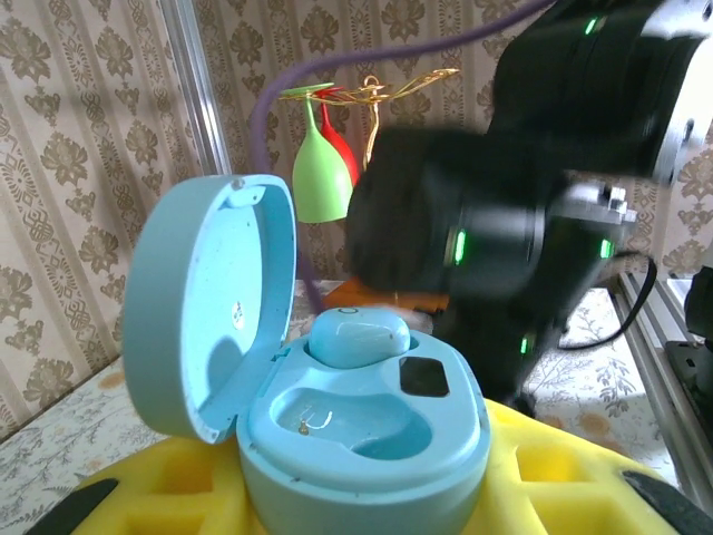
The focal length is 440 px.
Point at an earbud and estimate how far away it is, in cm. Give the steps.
Position in the image: (350, 339)
Endpoints: (309, 338), (410, 338)
Apparent size = 410 - 309 = 101 px
Physical size: about 2.0 cm
Depth = focal length * physical size / apparent size = 440 * 2.0 / 101 = 8.7 cm
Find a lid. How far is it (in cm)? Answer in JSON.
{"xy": [212, 278], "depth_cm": 7.4}
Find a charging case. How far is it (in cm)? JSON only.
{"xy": [364, 437], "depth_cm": 6.8}
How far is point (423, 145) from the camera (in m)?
0.149
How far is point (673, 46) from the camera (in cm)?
15.8
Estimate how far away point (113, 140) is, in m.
0.666
